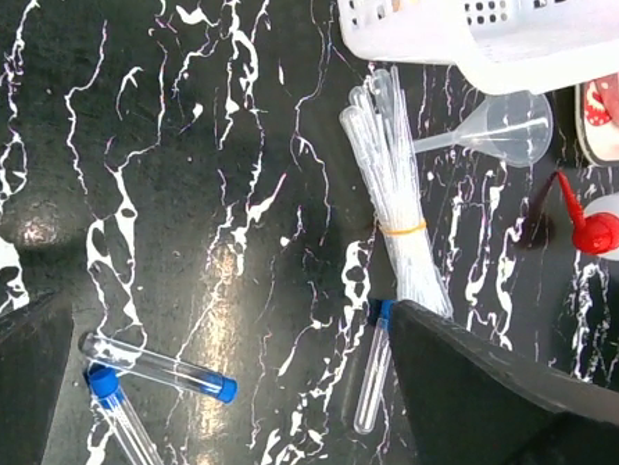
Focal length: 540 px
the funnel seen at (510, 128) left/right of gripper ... right
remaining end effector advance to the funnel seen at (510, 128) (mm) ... 213
